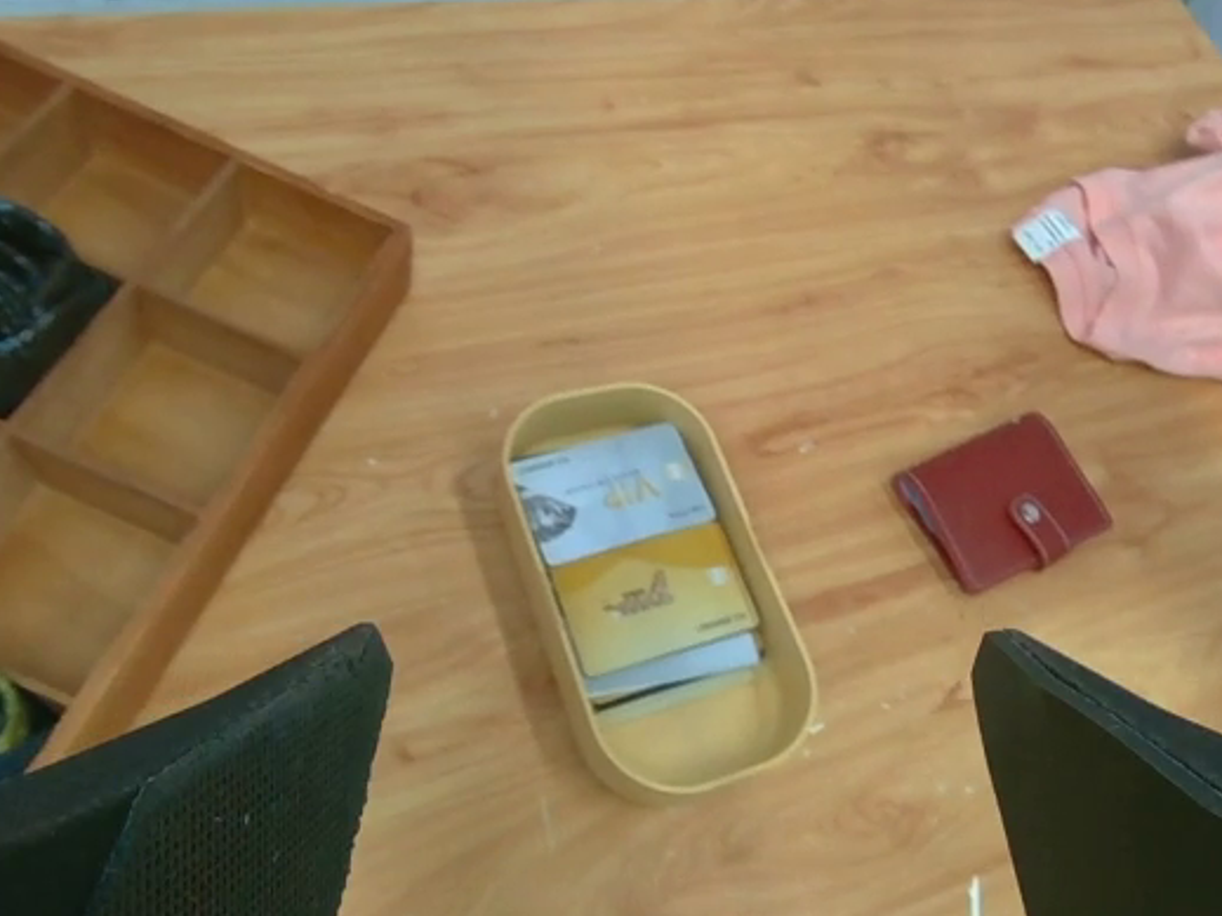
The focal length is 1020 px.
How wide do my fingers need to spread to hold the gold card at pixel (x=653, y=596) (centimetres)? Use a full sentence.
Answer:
Side to side, the width of the gold card at pixel (x=653, y=596) is about 5.0 cm.
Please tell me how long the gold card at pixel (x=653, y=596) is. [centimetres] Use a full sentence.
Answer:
The true length of the gold card at pixel (x=653, y=596), not its pixel size, is 8.4 cm.
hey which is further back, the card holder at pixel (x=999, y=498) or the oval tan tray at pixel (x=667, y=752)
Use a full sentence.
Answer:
Of the card holder at pixel (x=999, y=498) and the oval tan tray at pixel (x=667, y=752), the one sitting further away is the card holder.
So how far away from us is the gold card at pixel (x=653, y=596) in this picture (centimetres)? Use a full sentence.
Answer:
From the viewpoint of this photo, the gold card at pixel (x=653, y=596) is 46.1 cm away.
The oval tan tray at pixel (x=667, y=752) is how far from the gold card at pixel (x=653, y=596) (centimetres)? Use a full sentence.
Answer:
The estimated distance from the oval tan tray at pixel (x=667, y=752) to the gold card at pixel (x=653, y=596) is 6.9 cm.
